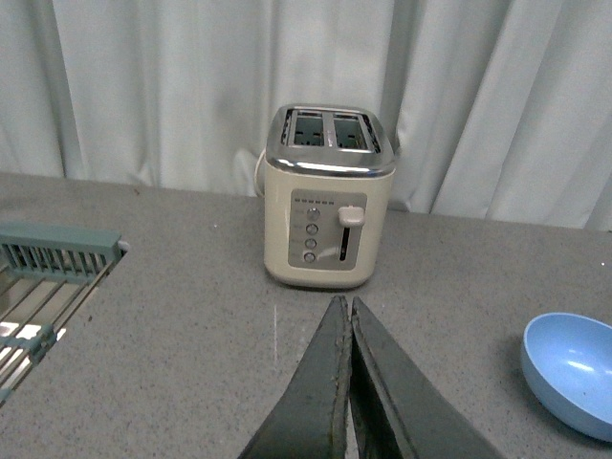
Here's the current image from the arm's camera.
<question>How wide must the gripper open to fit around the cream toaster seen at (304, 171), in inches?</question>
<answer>5.6 inches</answer>
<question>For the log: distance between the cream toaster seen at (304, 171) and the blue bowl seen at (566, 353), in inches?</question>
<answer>14.2 inches</answer>
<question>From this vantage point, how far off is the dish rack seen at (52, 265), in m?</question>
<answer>0.606 meters</answer>
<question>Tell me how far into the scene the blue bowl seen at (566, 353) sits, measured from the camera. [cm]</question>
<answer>42.9 centimeters</answer>
